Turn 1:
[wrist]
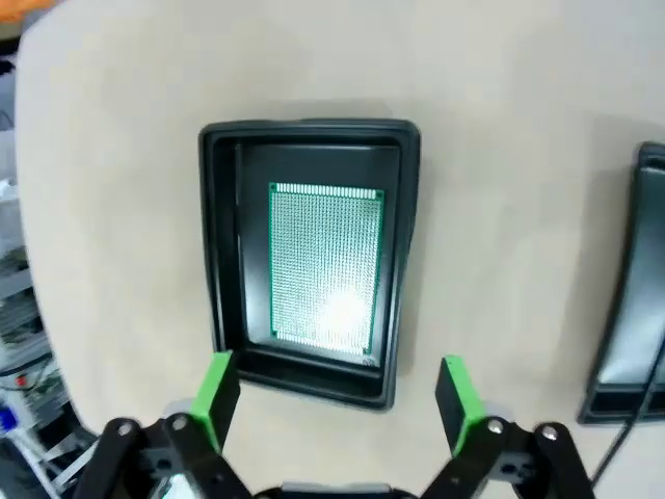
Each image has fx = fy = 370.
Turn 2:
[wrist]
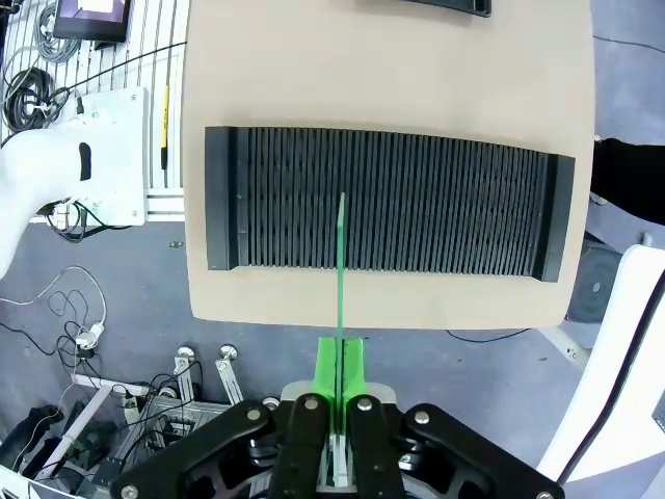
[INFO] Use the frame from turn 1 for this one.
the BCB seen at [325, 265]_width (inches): 3.1
